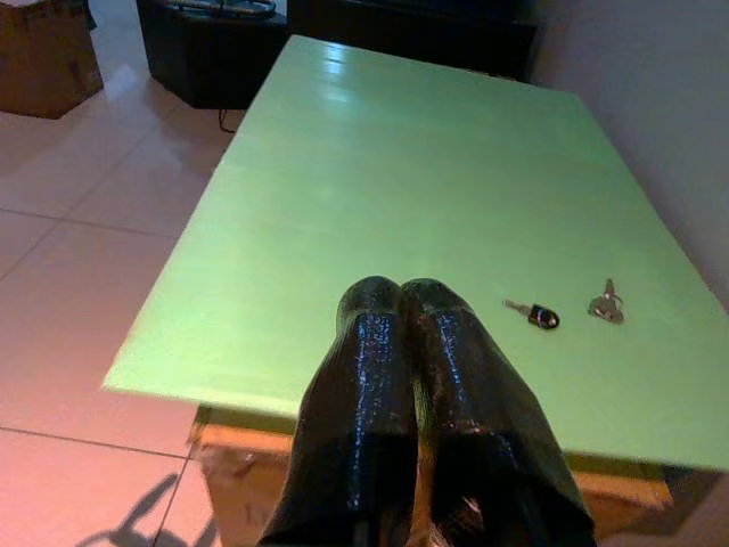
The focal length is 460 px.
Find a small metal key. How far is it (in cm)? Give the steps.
Position in the image: (538, 313)
Edges: (505, 302), (558, 324)
Span in the image = √((558 − 505)² + (324 − 302)²) = 57 px
True span ≈ 4.0 cm
Distance from the camera = focal length × true span ÷ span in the image = 460 × 4.0 ÷ 57 = 32.3 cm
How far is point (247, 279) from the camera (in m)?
0.327
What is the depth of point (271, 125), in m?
0.489
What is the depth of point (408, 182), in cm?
44.7
